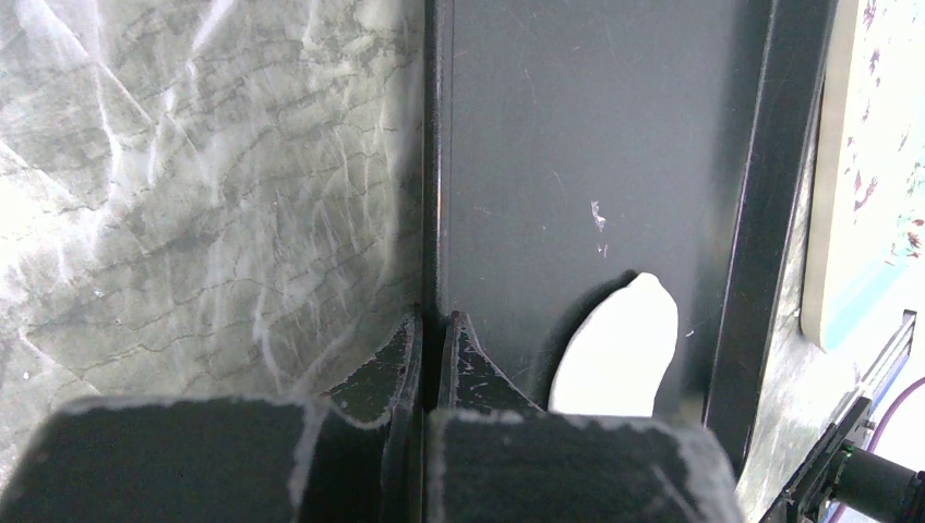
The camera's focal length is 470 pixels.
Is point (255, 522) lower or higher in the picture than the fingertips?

lower

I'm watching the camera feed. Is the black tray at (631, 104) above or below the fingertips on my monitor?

above

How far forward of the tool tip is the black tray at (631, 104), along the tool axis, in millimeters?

96 mm

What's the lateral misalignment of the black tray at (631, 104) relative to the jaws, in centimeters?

7.6 cm right

